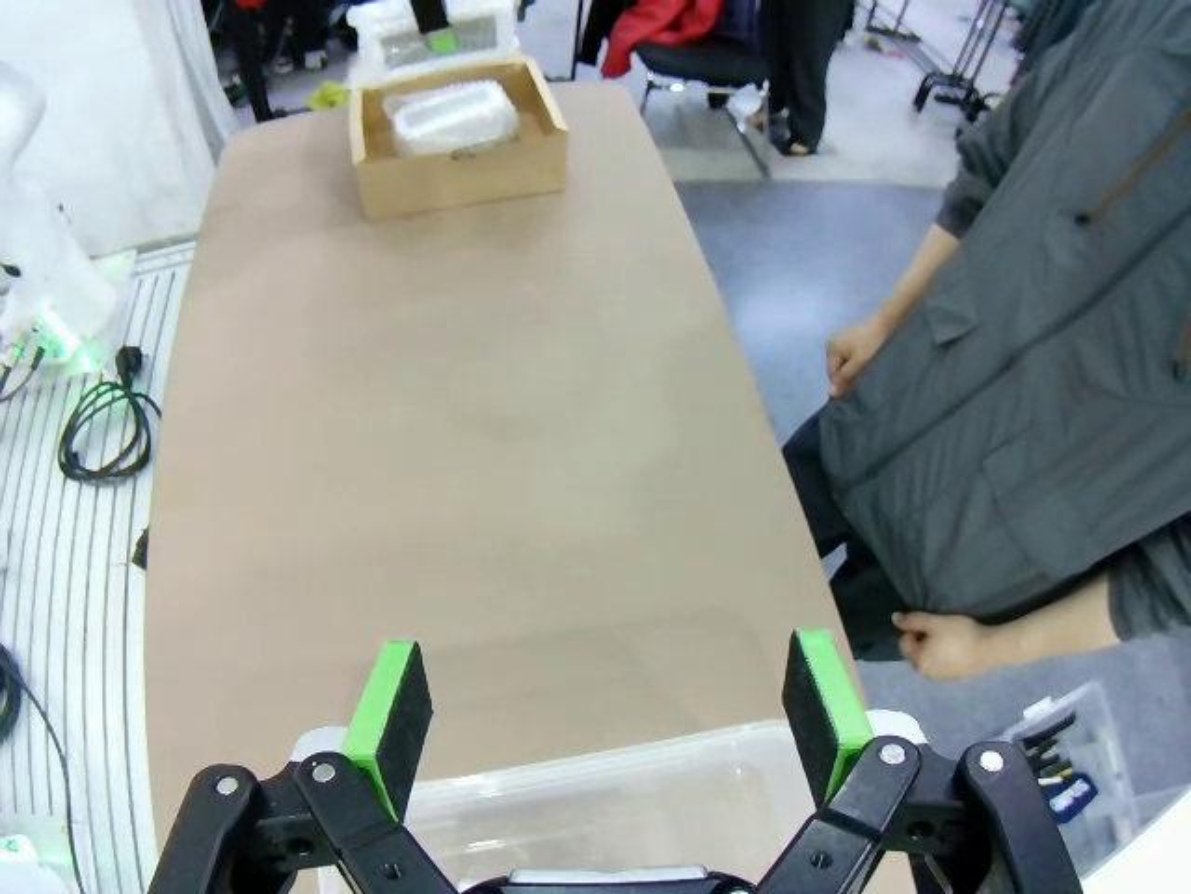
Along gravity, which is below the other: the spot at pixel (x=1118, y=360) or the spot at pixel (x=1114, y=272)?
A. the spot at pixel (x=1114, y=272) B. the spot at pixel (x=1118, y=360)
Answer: B.
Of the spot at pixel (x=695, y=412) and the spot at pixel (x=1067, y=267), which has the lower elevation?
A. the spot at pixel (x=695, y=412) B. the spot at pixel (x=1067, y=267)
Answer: A.
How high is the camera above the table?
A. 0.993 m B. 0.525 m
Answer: B.
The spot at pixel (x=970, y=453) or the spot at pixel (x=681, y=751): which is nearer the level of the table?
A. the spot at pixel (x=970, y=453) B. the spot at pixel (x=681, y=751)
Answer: A.
